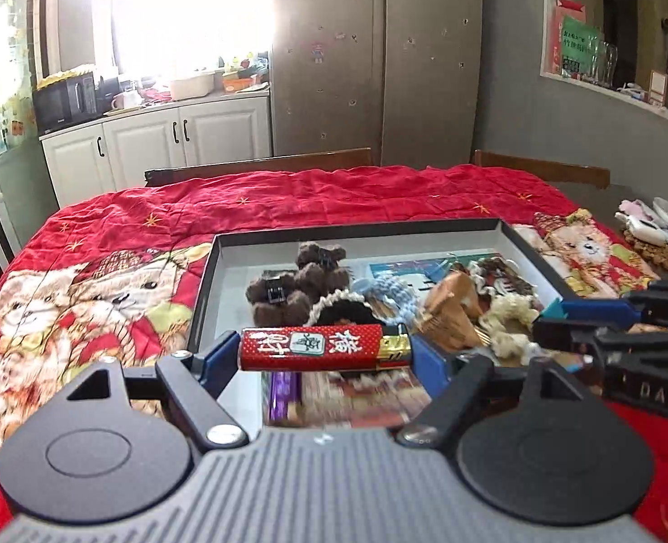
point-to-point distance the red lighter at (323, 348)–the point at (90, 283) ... 0.317 m
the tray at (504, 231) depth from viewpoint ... 0.352 m
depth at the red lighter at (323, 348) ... 0.146 m
